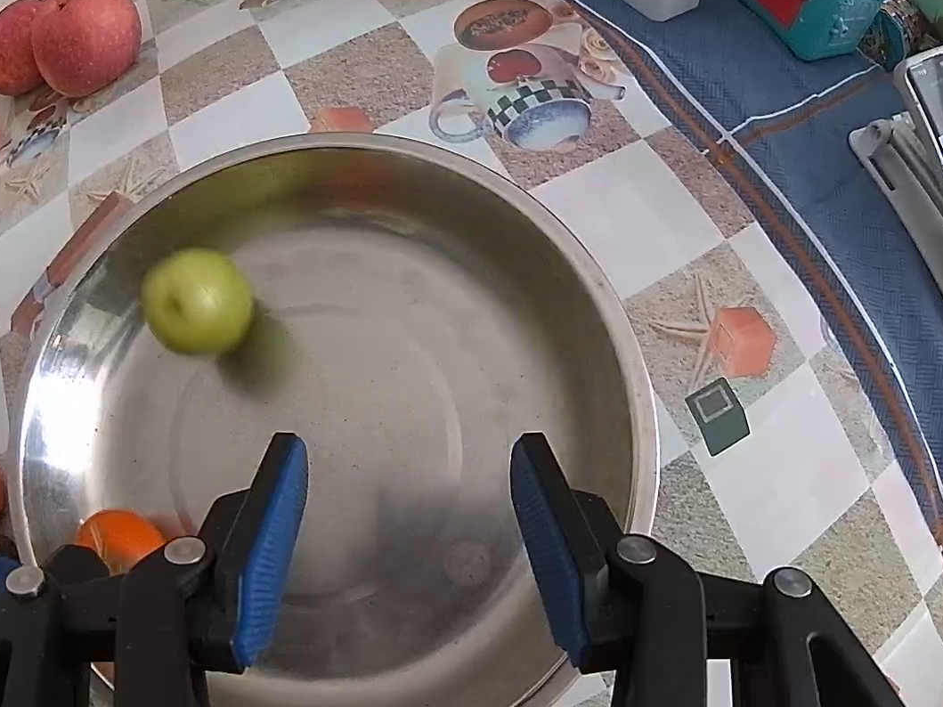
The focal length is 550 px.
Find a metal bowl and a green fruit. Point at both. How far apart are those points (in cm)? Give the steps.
Metal bowl: pixel (434, 320), depth ~ 20.2 cm
Green fruit: pixel (196, 300), depth ~ 18.3 cm
Gap in the image plane ~ 8.5 cm
Depth gap = 20.2 - 18.3 = 1.9 cm
Straight-line distance = sqrt(gap in the image plane**2 + depth gap**2) = sqrt(8.5**2 + 1.9**2) = 8.7 cm
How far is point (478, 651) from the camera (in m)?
0.15
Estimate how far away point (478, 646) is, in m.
0.15
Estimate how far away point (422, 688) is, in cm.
14.6
